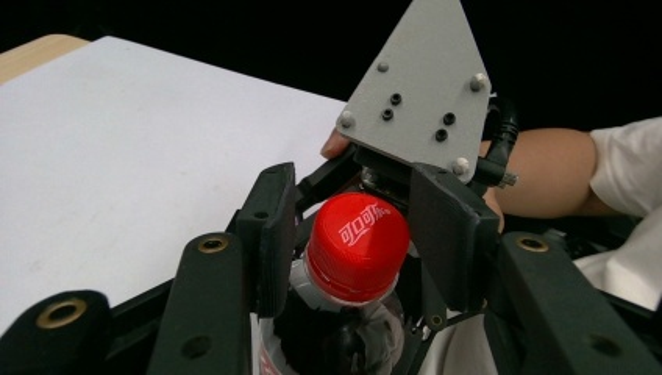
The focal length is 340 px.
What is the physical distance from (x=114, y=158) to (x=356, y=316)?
362mm

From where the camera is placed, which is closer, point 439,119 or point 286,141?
point 439,119

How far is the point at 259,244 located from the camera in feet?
0.25

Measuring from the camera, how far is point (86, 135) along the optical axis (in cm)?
39.2

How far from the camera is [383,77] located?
138mm

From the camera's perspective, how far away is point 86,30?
115.0 cm

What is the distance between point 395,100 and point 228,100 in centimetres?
41.6

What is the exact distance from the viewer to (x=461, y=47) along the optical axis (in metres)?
0.13

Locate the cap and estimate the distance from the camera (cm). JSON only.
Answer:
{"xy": [358, 241], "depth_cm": 10.7}

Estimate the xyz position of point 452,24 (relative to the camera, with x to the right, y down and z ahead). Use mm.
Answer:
(48, -66, 135)

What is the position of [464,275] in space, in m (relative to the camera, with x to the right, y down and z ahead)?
(0.032, 0.021, 0.080)

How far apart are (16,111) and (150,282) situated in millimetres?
293

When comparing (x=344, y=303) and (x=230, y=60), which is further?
(x=230, y=60)

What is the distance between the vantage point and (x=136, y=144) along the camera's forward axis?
399 millimetres

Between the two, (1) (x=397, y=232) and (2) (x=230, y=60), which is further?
(2) (x=230, y=60)

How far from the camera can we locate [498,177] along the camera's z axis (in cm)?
15.0

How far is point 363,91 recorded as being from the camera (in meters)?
0.14

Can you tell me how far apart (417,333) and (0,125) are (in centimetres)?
48.2
